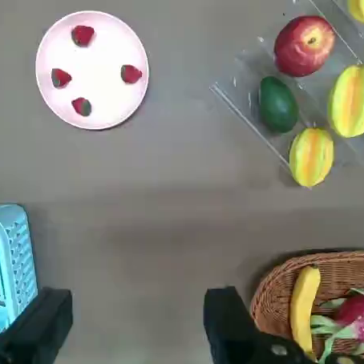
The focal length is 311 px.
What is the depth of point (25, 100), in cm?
56.9
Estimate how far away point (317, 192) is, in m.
0.627
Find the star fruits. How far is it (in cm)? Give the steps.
Position in the image: (312, 156)
Opposite edges: (311, 127), (311, 187)
Apparent span = 187 - 127 = 60 px
Physical span ≈ 10.2 cm
Depth = focal length · physical span / apparent span = 311 · 10.2 / 60 = 52.9 cm
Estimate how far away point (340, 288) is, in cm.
66.1
